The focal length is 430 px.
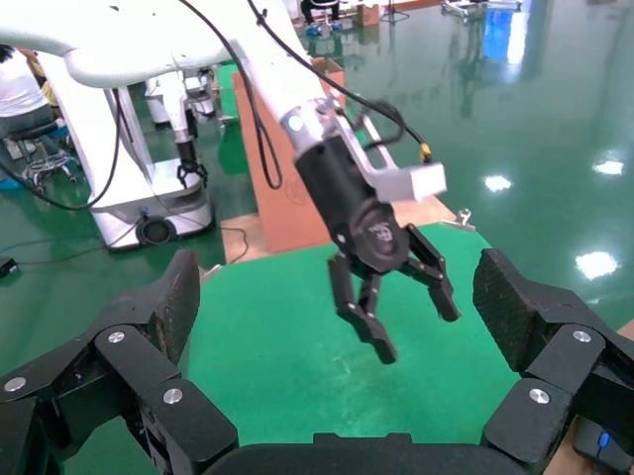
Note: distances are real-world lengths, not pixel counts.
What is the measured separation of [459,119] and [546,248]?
2.170 feet

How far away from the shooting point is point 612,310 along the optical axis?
0.710 meters

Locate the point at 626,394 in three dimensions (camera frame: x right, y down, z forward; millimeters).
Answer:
(68, 35, 95)

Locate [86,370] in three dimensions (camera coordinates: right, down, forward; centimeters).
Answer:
(-5.3, 3.1, 9.7)

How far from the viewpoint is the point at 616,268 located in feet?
2.599

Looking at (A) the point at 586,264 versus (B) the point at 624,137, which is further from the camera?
(B) the point at 624,137

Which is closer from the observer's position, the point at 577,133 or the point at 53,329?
the point at 53,329

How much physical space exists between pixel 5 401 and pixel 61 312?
0.909 metres

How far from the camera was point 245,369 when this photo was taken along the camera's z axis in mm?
635

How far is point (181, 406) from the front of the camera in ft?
0.262

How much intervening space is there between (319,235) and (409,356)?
0.350 m

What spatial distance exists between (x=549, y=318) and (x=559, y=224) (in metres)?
0.931

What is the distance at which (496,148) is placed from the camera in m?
1.208

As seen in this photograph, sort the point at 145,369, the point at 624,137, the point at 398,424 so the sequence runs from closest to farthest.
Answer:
1. the point at 145,369
2. the point at 398,424
3. the point at 624,137

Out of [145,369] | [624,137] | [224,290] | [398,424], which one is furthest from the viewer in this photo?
[624,137]

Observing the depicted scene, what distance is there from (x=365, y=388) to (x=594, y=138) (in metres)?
1.067

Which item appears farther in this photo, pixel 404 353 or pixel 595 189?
pixel 595 189

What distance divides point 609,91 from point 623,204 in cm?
72.8

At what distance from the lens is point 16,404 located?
80 mm

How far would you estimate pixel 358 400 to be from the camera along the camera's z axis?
0.583 m

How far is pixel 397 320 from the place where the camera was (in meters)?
0.706

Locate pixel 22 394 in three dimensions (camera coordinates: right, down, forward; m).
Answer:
(-0.058, 0.031, 0.084)

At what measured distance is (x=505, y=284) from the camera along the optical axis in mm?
128
